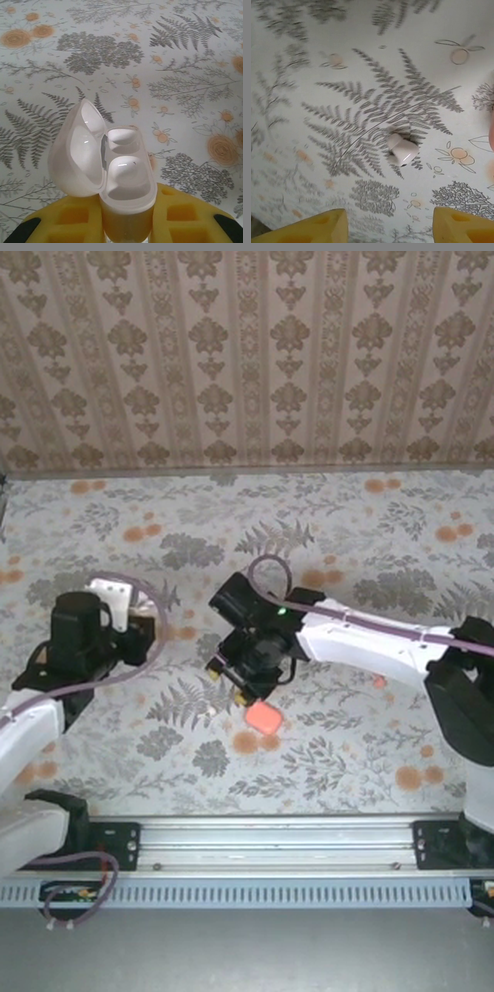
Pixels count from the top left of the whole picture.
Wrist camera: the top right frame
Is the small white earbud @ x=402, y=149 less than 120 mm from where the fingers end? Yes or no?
yes

